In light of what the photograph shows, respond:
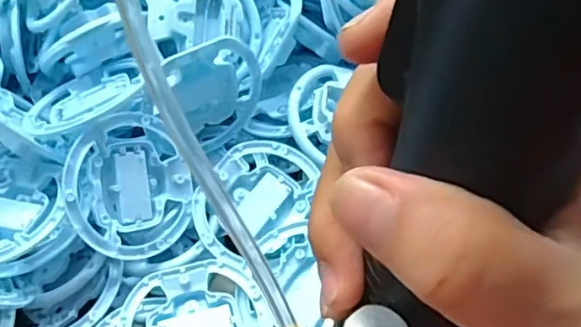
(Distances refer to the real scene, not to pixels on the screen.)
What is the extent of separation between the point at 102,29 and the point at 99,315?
8.67 inches

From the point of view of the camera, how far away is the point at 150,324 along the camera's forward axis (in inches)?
14.96

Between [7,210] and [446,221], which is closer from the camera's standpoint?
[446,221]

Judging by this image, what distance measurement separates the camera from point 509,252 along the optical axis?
0.332ft

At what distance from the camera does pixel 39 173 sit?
0.409 metres

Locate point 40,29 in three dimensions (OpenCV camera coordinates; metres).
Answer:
(-0.207, -0.111, 0.447)

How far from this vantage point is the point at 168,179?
425 millimetres

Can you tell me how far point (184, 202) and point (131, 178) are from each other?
4.6 centimetres

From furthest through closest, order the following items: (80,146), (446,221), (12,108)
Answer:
(12,108), (80,146), (446,221)

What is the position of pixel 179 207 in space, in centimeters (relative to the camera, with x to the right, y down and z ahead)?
(-8.7, 3.5, 42.5)

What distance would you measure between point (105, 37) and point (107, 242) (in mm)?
165

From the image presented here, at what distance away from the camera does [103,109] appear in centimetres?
38.3

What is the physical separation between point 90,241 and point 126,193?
4.5 centimetres

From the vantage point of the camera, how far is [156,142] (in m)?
0.430

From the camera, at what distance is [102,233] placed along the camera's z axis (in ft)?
1.270

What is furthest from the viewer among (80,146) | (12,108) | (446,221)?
(12,108)

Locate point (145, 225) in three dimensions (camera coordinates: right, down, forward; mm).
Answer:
(-110, 47, 409)

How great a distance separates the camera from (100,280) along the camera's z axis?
0.407 meters

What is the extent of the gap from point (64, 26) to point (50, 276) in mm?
207

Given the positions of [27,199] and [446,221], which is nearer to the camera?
[446,221]

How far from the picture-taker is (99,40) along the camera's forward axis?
432mm

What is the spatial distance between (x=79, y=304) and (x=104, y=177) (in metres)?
0.098

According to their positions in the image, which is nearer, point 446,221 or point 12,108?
point 446,221
